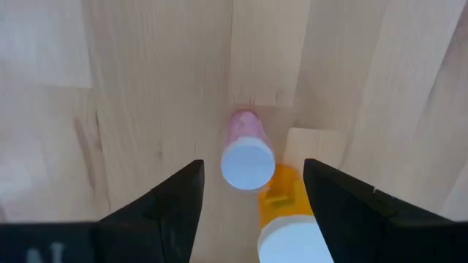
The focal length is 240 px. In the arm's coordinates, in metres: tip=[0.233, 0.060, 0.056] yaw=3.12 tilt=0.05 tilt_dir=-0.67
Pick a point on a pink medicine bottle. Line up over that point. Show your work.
Pink medicine bottle: pixel (245, 149)
Where the gripper would land: (256, 166)
Error right in the image ≈ -0.005 m
Error up in the image ≈ 0.009 m
Image right, in the arm's axes = (cos(yaw), sin(yaw)) = (cos(3.12), sin(3.12)) = (-1.000, 0.022)
Image up, in the arm's axes = (-sin(yaw), cos(yaw)) = (-0.022, -1.000)
Move = error right * image right + error up * image up = -0.005 * (-1.000, 0.022) + 0.009 * (-0.022, -1.000) = (0.005, -0.009) m
New position = tip + move = (0.233, 0.060) + (0.005, -0.009) = (0.238, 0.051) m
Distance to move = sqrt(0.005^2 + (-0.009)^2) = 0.010 m
Lined up before the move (within 0.02 m)? 0.010 < 0.02, so yes
